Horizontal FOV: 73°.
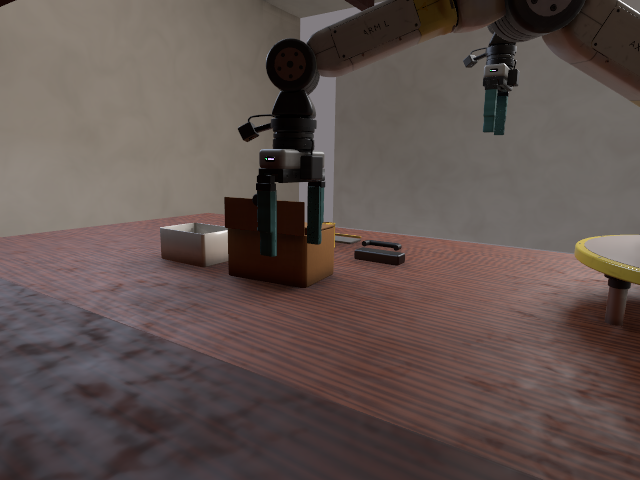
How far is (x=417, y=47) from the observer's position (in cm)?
594.3

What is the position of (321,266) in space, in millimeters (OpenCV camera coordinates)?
(4, 62, 1010)

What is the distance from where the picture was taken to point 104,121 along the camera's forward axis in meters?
3.74

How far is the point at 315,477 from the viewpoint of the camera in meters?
0.29

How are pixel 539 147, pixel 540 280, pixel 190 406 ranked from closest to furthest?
1. pixel 190 406
2. pixel 540 280
3. pixel 539 147

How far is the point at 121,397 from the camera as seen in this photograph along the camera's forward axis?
1.256ft

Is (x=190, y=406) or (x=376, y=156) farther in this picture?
(x=376, y=156)

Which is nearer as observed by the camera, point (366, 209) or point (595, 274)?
point (595, 274)

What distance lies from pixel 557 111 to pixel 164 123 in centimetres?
447.8

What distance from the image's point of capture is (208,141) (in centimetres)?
472.8

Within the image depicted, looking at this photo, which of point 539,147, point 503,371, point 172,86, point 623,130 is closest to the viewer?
point 503,371

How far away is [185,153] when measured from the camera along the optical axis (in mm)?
4490

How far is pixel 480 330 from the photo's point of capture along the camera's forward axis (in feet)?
2.41

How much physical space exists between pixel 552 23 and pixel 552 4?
2.3 centimetres

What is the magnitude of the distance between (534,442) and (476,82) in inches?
232.52

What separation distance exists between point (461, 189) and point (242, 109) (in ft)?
10.12

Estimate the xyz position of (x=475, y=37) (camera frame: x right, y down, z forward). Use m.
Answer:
(1.995, -2.599, 5.519)

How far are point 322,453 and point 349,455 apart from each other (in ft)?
0.07

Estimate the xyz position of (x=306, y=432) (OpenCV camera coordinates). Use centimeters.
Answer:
(-1.1, 15.1, 33.8)

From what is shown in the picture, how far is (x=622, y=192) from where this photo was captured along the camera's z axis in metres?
4.90

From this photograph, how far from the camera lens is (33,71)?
324.4 centimetres

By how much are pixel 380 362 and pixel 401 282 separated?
1.404 ft

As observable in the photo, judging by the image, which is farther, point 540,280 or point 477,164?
point 477,164
